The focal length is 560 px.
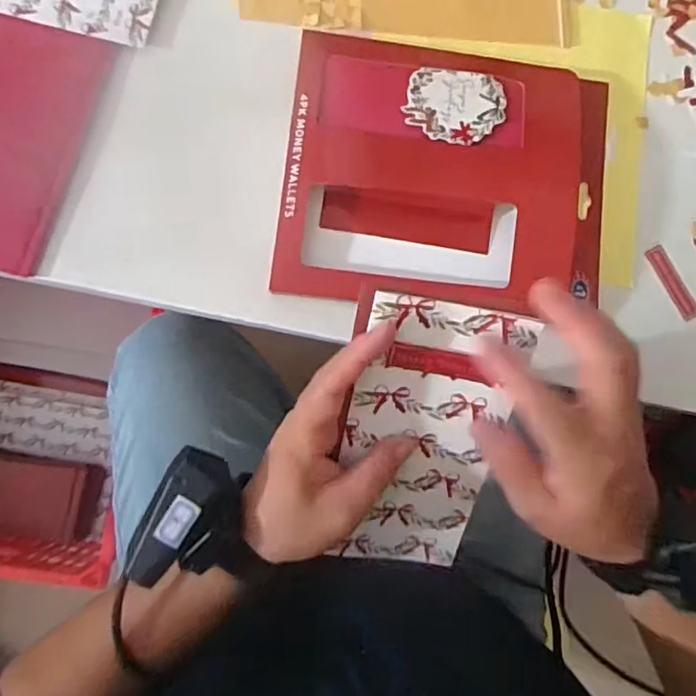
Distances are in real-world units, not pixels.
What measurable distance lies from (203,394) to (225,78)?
0.269m

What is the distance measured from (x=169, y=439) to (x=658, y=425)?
526mm

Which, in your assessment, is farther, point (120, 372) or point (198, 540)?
point (120, 372)

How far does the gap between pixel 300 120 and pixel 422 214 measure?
0.360 feet

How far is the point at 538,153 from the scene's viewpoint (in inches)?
15.56

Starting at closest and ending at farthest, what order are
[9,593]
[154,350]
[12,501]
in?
[154,350] → [12,501] → [9,593]

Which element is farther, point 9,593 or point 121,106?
point 9,593

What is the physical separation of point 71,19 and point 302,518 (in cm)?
39.0

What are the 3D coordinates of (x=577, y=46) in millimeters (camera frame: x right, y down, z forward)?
(179, -234, 433)

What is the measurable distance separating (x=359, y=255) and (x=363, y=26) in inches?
7.14

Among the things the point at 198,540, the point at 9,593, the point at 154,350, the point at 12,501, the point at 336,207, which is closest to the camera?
the point at 198,540

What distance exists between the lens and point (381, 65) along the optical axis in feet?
1.324

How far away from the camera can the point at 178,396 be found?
1.683ft

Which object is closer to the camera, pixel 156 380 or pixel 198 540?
pixel 198 540

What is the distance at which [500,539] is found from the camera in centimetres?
48.2

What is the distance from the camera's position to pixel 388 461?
0.305 m

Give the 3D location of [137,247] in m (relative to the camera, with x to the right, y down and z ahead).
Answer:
(-0.159, -0.076, 0.420)

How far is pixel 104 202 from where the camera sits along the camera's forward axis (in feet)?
1.344

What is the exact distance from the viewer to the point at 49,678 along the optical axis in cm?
31.7

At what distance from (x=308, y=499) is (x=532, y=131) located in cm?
29.8

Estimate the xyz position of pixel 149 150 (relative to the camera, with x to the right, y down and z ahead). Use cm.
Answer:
(-15.0, -14.9, 42.1)

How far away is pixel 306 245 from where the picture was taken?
0.395 metres

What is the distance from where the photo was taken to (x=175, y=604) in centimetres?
31.0
